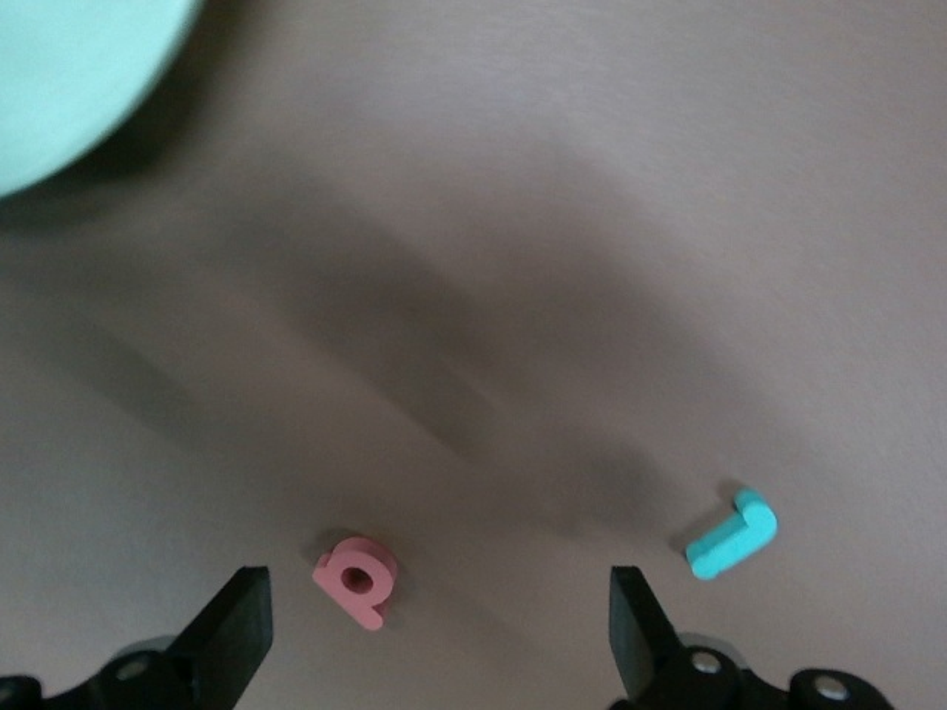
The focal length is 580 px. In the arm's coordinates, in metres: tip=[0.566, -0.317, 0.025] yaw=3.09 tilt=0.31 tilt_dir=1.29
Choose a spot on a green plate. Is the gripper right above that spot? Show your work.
Green plate: pixel (80, 59)
Where the gripper would land: (453, 513)
Error right in the picture ~ -0.082 m
Error up in the picture ~ 0.136 m
Picture right, in the arm's axes = (cos(yaw), sin(yaw)) = (cos(3.09), sin(3.09)) = (-0.999, 0.052)
Picture up, in the arm's axes = (-sin(yaw), cos(yaw)) = (-0.052, -0.999)
Move = error right * picture right + error up * picture up = -0.082 * (-0.999, 0.052) + 0.136 * (-0.052, -0.999) = (0.075, -0.140) m
Goal = tip + move = (0.566, -0.317) + (0.075, -0.140) = (0.641, -0.457) m
Length of the move = sqrt(0.075**2 + (-0.140)**2) = 0.159 m
Lined up (within 0.02 m)? 0.159 >= 0.02, so no
